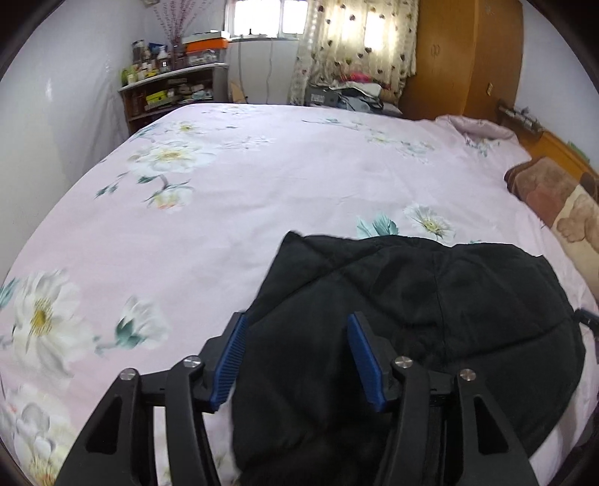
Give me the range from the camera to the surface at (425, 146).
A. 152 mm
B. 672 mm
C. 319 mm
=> B. 672 mm
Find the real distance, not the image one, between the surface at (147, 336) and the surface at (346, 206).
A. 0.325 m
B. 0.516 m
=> A. 0.325 m
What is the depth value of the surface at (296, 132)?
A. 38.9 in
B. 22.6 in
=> B. 22.6 in
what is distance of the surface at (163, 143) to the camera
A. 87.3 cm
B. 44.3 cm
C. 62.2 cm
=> B. 44.3 cm
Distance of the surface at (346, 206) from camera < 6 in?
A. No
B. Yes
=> A. No
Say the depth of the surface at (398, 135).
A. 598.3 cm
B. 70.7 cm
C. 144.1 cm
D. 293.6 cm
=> B. 70.7 cm
